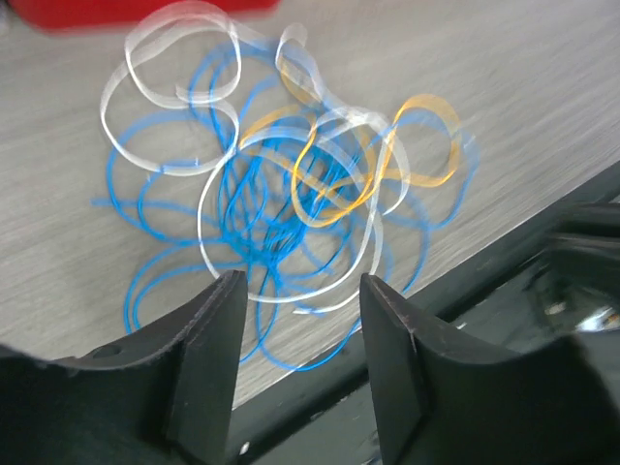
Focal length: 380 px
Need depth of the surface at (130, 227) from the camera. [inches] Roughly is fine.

It's 10 inches away.

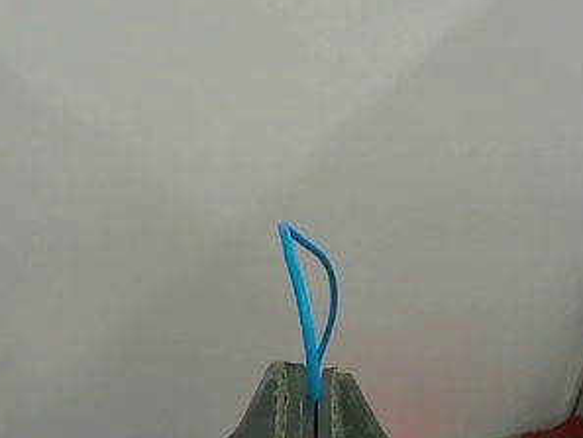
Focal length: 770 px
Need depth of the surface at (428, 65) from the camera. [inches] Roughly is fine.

It's 31 inches away.

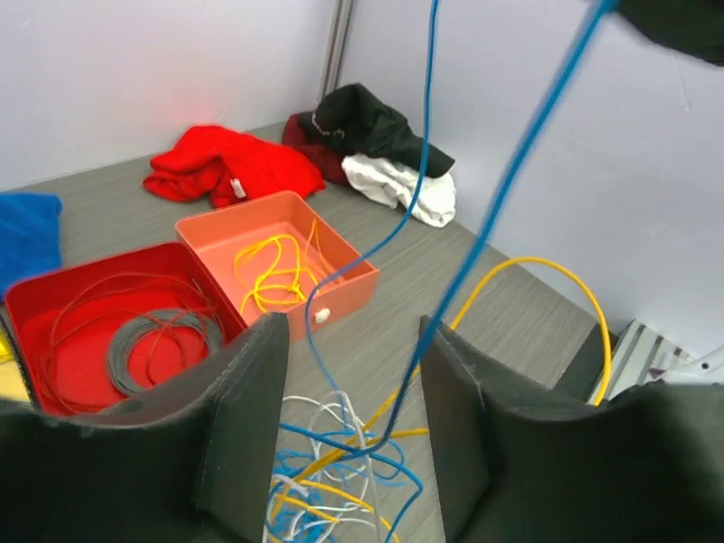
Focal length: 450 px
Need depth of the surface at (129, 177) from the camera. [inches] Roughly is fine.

It's 27 inches away.

